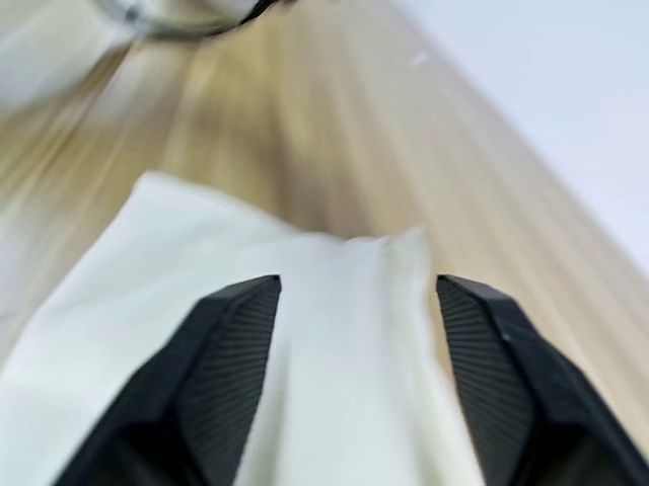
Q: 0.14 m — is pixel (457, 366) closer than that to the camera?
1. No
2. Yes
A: 2
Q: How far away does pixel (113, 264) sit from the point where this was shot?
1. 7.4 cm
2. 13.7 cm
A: 2
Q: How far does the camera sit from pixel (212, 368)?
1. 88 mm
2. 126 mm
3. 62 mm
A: 3
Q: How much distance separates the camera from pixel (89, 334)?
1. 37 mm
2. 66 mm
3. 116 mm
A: 3
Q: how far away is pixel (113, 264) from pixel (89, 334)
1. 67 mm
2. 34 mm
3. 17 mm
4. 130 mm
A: 2
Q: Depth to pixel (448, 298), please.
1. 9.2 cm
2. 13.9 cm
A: 1
